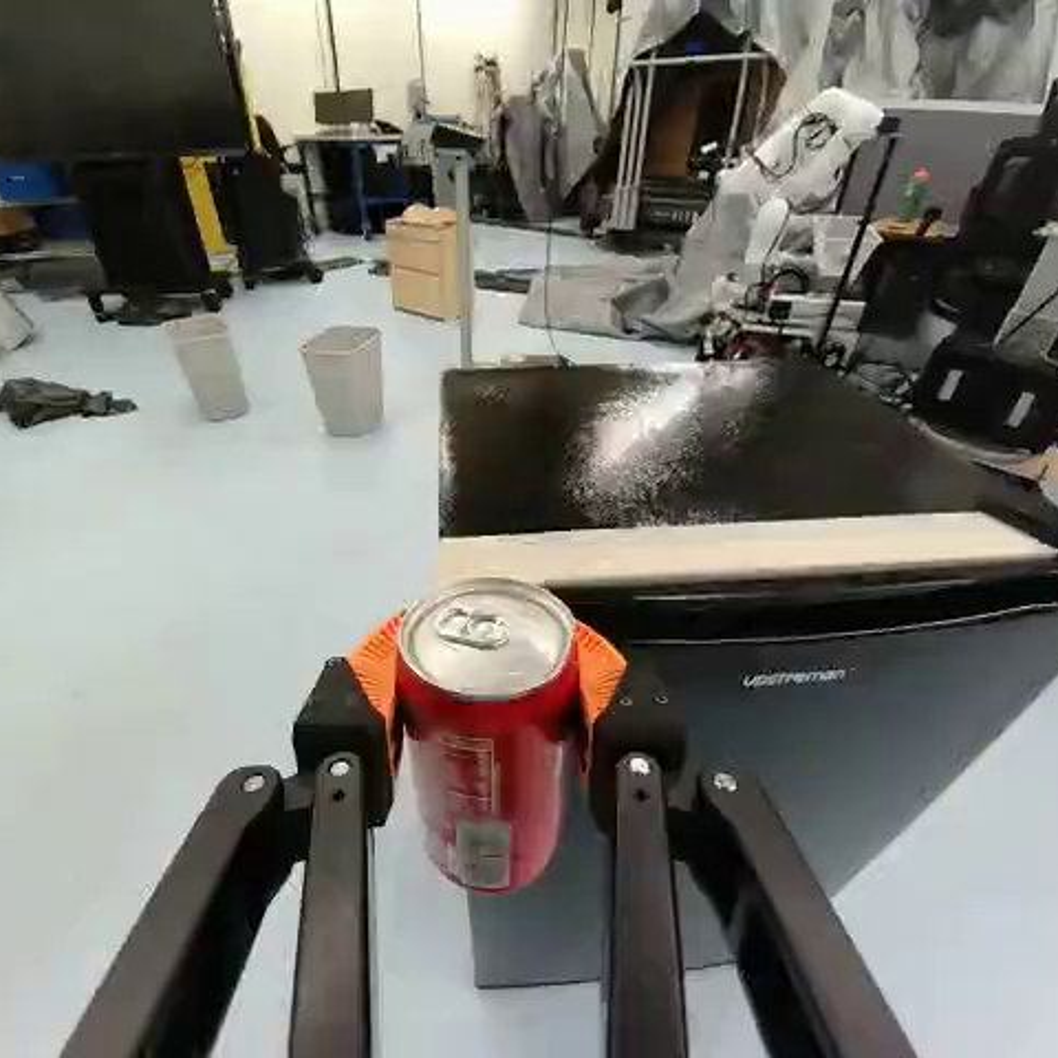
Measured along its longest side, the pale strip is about forty-two centimetres.
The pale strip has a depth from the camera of thirty-seven centimetres.
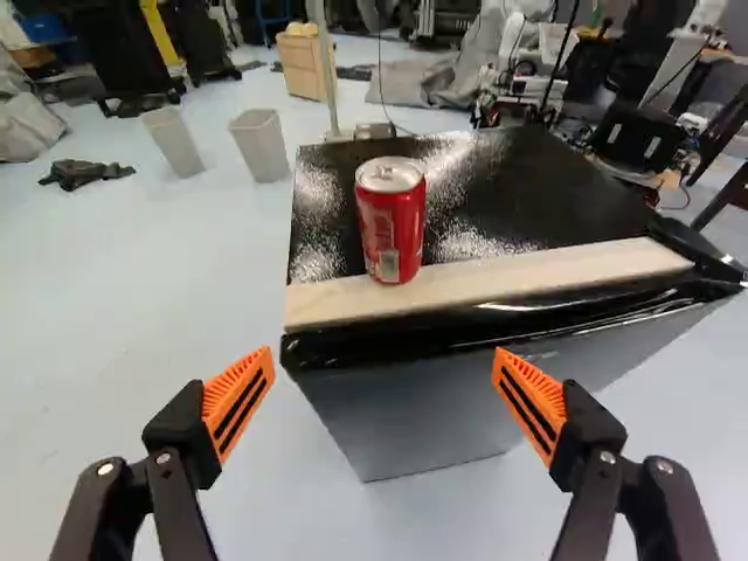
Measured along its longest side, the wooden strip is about forty-two centimetres.
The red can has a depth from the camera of twenty-one centimetres.
